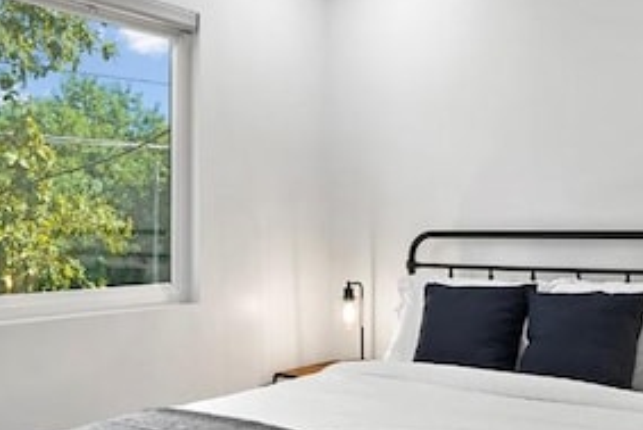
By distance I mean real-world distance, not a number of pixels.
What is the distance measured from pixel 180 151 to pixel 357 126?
0.96 m

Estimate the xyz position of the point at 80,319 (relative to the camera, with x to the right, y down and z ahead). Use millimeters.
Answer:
(-921, 409, 3120)

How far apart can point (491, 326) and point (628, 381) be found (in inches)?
21.4

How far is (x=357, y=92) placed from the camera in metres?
4.13

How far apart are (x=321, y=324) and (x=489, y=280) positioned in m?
1.07

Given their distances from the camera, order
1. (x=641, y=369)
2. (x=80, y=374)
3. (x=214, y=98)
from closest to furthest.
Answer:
1. (x=641, y=369)
2. (x=80, y=374)
3. (x=214, y=98)

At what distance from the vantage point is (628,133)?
10.4 ft

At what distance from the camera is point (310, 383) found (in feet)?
9.39

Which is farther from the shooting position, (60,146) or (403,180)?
(403,180)

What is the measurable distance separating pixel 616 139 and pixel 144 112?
205cm

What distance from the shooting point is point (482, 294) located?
2997 millimetres

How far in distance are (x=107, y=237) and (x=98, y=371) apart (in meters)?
0.58

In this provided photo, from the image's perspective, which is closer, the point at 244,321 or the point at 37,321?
the point at 37,321

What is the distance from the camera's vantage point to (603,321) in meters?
2.62

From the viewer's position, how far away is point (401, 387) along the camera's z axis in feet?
8.91

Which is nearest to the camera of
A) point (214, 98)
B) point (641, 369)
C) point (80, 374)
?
point (641, 369)

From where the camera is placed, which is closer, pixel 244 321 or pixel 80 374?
pixel 80 374

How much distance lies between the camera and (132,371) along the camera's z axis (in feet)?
10.8

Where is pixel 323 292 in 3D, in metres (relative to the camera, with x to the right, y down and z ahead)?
(0.02, 0.42, 4.19)

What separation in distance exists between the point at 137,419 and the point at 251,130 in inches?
72.6

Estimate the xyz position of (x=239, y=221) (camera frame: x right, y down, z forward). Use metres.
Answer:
(-0.38, 0.04, 3.76)

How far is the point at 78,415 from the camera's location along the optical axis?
10.2 ft

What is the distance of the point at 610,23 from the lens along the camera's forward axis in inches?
128
